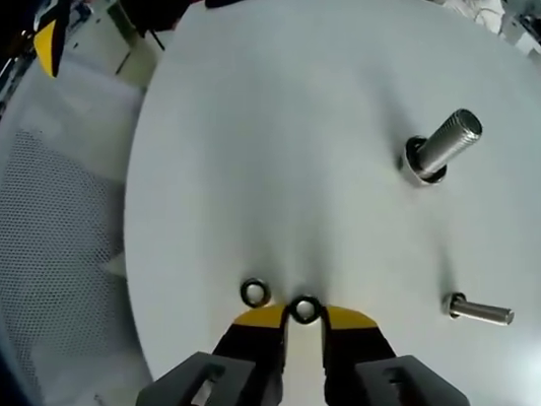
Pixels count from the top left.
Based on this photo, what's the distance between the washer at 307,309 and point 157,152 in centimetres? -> 15.9 centimeters
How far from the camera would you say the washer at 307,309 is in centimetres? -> 11.2 centimeters
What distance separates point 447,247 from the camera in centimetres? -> 10.7 centimeters
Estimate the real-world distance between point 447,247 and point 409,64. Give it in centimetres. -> 17.9 centimeters
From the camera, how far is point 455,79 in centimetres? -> 14.1 centimeters
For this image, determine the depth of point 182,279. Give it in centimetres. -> 12.8 centimeters
